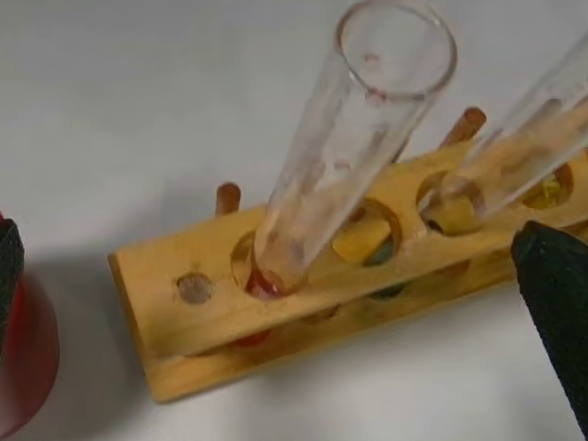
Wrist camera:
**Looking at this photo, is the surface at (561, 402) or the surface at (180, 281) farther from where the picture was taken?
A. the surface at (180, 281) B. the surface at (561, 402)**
B

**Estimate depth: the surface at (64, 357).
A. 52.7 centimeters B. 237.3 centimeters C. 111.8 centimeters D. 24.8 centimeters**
D

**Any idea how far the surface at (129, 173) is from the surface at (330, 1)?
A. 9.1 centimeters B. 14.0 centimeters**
B

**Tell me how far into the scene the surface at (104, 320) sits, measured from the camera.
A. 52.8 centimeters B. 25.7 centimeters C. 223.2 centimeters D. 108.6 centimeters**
B

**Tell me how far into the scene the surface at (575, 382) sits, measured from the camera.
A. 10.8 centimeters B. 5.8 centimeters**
A

